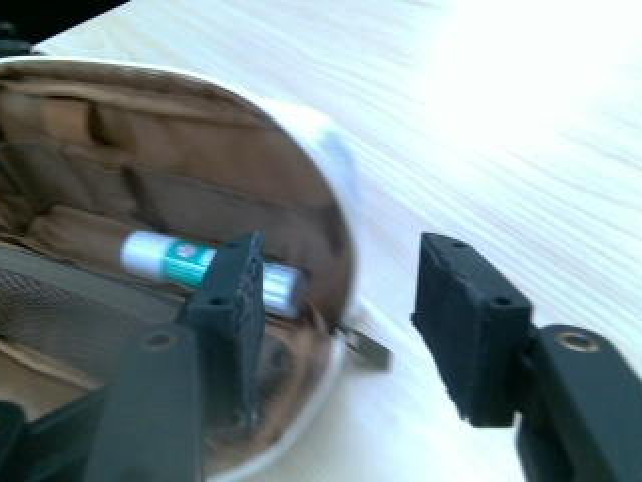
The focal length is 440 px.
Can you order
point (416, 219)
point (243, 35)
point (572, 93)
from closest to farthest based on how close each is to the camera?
point (416, 219) < point (572, 93) < point (243, 35)

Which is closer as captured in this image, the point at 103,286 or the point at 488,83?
the point at 103,286

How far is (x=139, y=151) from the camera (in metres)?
0.198

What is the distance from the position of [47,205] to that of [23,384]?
0.114 meters

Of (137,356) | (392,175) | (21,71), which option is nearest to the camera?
(137,356)

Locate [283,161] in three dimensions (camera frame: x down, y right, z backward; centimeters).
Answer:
(-3.1, -1.5, -17.0)

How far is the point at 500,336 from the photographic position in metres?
0.072

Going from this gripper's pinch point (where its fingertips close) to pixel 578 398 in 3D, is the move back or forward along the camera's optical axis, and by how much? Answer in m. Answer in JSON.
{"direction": "back", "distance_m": 0.056}

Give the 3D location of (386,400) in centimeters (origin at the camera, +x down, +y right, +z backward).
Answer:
(7.2, 2.9, -19.7)

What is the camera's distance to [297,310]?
0.182 metres

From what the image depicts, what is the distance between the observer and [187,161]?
0.628ft

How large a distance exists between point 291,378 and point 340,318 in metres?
0.034

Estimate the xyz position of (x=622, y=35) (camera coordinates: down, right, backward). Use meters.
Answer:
(-0.160, 0.234, -0.346)

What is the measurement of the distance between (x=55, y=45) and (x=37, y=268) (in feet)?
1.181

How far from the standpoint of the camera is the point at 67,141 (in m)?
0.206

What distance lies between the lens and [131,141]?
19.6 cm

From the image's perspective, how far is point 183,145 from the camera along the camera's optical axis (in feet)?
0.607

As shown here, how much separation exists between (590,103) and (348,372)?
0.821 ft

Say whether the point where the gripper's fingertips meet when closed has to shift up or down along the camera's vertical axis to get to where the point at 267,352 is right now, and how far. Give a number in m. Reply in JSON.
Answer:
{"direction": "down", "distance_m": 0.035}

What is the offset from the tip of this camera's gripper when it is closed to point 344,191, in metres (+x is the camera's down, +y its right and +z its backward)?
(-0.024, 0.004, -0.045)

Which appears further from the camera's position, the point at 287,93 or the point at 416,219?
the point at 287,93

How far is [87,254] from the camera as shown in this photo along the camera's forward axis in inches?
10.03

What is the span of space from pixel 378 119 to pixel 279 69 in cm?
10.8

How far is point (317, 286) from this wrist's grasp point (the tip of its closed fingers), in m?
0.071

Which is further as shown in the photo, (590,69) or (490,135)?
(590,69)

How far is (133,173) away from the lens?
0.688ft

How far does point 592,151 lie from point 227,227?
22.8cm
